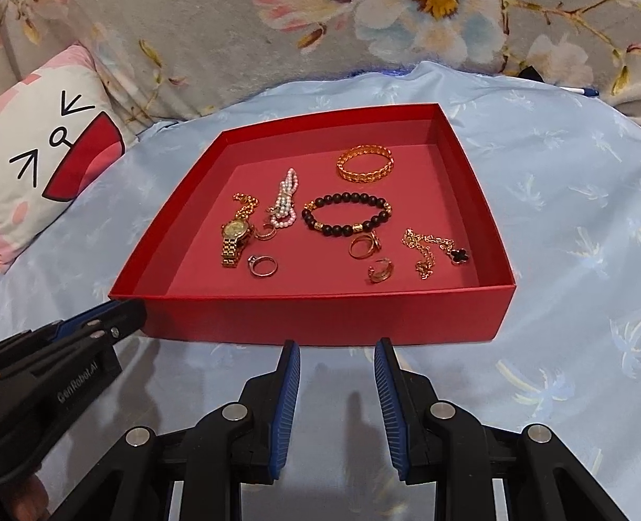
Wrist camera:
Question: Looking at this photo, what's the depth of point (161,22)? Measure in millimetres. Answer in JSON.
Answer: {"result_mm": 386}

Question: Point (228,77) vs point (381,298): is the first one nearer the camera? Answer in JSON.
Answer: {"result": false}

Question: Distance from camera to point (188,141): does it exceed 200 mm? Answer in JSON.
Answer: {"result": true}

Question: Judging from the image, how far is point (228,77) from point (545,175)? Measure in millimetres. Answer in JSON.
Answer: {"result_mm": 501}

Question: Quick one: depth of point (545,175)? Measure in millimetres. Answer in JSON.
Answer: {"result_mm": 255}

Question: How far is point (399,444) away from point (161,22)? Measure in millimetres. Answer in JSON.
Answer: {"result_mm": 615}

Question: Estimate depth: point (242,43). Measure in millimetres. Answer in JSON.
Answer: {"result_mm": 429}

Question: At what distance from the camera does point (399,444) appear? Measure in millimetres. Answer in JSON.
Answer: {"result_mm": 69}

